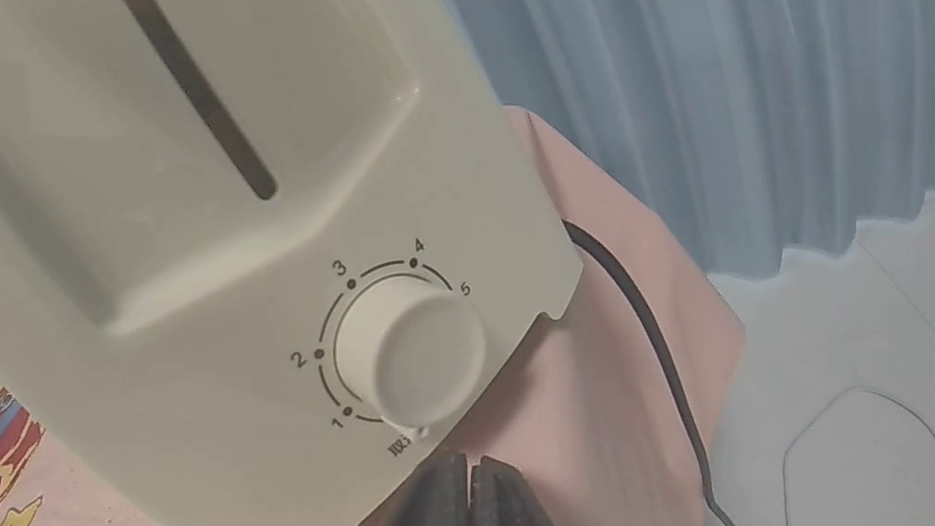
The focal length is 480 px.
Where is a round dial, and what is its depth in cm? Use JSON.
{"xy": [409, 346], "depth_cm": 8.8}
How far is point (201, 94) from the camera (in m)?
0.078
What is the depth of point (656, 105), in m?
0.855
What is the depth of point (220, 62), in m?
0.079
